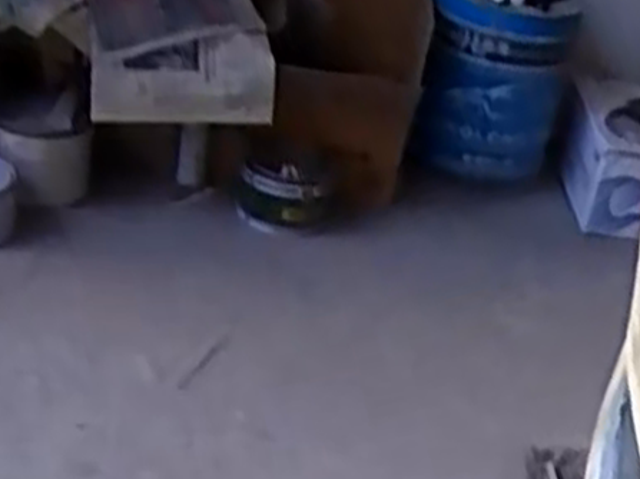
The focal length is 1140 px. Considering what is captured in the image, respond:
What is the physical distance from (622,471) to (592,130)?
3.693 ft

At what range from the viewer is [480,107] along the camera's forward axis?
1.893 meters

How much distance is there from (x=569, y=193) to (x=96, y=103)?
81.6cm

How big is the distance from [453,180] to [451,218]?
0.152 meters

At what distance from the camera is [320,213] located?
1709mm

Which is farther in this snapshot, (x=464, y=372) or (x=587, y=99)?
(x=587, y=99)

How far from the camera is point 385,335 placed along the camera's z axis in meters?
1.537

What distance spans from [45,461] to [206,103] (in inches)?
21.82

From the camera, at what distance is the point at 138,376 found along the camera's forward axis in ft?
4.633

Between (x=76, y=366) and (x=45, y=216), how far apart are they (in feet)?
1.400

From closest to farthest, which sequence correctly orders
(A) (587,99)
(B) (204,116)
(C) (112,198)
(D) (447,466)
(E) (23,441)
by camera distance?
(E) (23,441), (D) (447,466), (B) (204,116), (C) (112,198), (A) (587,99)

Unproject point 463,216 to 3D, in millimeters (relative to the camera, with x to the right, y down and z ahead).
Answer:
(233, -37, 1863)

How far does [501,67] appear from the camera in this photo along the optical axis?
5.967 ft

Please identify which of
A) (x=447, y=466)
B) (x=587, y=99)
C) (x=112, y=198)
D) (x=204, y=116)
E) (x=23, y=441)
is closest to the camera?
(x=23, y=441)

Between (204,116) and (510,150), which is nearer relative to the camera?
(204,116)

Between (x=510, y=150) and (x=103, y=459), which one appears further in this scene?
(x=510, y=150)

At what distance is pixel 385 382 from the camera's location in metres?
1.468

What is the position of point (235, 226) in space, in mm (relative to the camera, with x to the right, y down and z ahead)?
(-130, -20, 1747)

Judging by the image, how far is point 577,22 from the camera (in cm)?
183.4

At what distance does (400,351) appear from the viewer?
151.5 cm

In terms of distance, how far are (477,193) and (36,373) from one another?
0.885 meters

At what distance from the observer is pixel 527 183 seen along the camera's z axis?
198.2 cm

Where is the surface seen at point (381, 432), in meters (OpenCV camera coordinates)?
(0.075, 0.236, 1.393)
